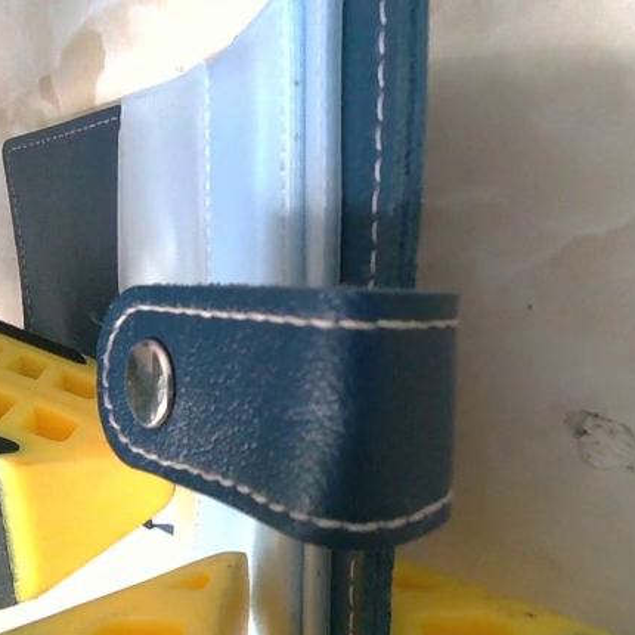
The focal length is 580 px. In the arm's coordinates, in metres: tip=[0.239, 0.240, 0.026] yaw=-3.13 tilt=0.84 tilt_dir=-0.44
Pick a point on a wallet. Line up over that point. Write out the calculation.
Wallet: pixel (225, 217)
Going straight down, the gripper lands at: (365, 548)
Error right in the image ≈ -0.016 m
Error up in the image ≈ 0.058 m
Image right, in the arm's axes = (cos(yaw), sin(yaw)) = (cos(-3.13), sin(-3.13)) = (-1.000, -0.012)
Image up, in the arm's axes = (-sin(yaw), cos(yaw)) = (0.012, -1.000)
Move = error right × image right + error up × image up = -0.016 × (-1.000, -0.012) + 0.058 × (0.012, -1.000) = (0.017, -0.058) m
New position = tip + move = (0.239, 0.240) + (0.017, -0.058) = (0.256, 0.182) m
Distance to move = √(0.017² + (-0.058)²) = 0.060 m
Lined up to begin with (within 0.02 m)? 0.060 ≥ 0.02, so no
